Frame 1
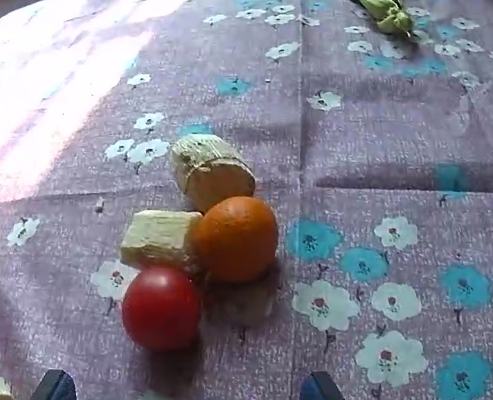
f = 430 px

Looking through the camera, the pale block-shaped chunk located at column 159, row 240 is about 17.2 cm away.
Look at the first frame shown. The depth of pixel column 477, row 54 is 28.2 cm.
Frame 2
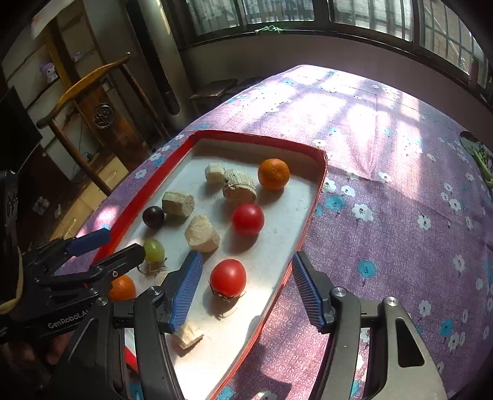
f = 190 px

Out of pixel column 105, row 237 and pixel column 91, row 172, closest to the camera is pixel column 105, row 237.
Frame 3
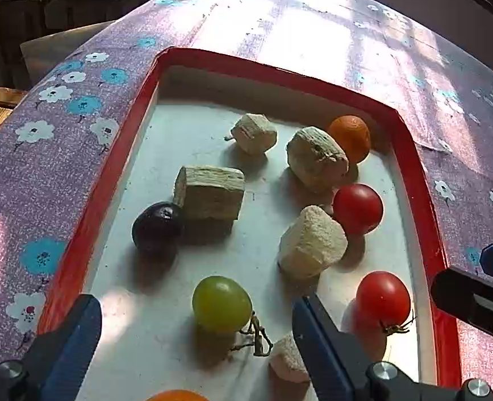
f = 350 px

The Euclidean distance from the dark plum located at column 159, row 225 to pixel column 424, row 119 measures 31.8 cm.
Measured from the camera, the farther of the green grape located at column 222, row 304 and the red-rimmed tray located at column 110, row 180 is the red-rimmed tray.
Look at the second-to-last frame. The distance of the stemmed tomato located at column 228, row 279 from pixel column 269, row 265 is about 4.5 cm.
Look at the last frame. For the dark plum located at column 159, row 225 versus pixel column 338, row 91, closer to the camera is the dark plum located at column 159, row 225.
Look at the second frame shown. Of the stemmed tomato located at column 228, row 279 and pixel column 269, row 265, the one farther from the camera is pixel column 269, row 265.
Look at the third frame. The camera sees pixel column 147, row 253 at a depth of 16.8 cm.
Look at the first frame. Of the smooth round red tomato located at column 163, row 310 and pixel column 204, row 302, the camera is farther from pixel column 204, row 302.
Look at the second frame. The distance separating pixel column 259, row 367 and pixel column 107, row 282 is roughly 13.8 cm.
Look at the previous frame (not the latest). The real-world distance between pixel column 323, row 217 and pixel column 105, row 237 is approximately 24.3 cm.
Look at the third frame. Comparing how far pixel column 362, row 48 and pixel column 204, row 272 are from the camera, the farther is pixel column 362, row 48.
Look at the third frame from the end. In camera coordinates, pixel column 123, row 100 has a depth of 31.1 cm.
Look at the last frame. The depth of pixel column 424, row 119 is 34.4 cm.
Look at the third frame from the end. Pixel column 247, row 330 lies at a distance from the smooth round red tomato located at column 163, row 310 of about 3.7 cm.
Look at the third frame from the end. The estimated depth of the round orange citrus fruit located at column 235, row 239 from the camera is 16.7 cm.
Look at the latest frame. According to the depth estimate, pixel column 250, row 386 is 14.8 cm from the camera.
